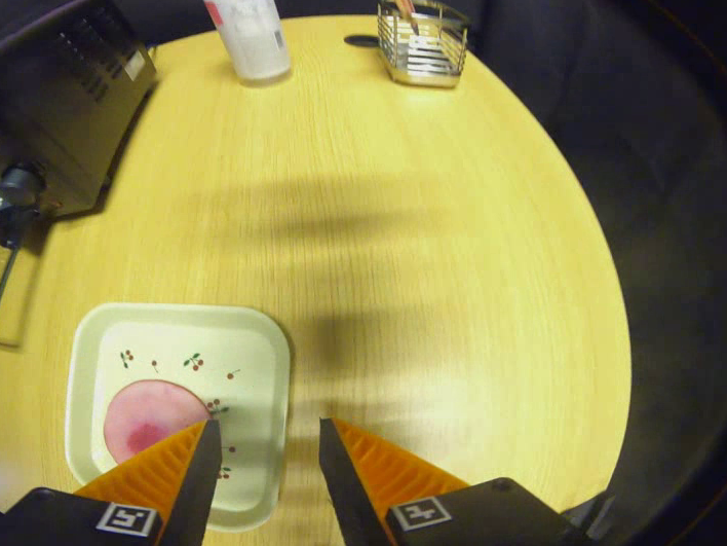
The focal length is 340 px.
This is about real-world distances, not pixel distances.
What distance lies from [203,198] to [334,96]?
0.166 m

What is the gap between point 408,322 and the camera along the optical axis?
0.643 ft

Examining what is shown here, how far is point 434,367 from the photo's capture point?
186 mm

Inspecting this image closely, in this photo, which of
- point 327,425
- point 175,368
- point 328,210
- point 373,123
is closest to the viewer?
point 327,425

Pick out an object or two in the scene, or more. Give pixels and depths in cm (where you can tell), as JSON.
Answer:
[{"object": "toaster oven", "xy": [39, 114], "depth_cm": 12.0}, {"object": "clear plastic bottle", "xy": [245, 16]}, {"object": "pink food", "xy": [151, 412], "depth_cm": 15.7}, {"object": "square tray", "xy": [254, 340], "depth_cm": 18.3}]

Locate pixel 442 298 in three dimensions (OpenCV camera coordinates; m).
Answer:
(0.049, 0.017, 0.203)

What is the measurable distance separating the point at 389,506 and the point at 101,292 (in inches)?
9.51

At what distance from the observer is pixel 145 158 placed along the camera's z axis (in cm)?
24.3

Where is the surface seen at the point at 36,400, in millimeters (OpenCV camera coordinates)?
(-251, 119, 152)

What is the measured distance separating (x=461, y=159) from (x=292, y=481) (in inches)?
11.05

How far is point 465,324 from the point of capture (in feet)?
0.647

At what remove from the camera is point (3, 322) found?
0.171 metres

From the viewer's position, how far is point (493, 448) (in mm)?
169

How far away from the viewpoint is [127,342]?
17.7cm

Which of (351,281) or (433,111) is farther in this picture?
(433,111)

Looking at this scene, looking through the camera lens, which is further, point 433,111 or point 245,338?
point 433,111

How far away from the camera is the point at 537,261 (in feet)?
0.713

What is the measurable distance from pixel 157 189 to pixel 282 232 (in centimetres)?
12.0
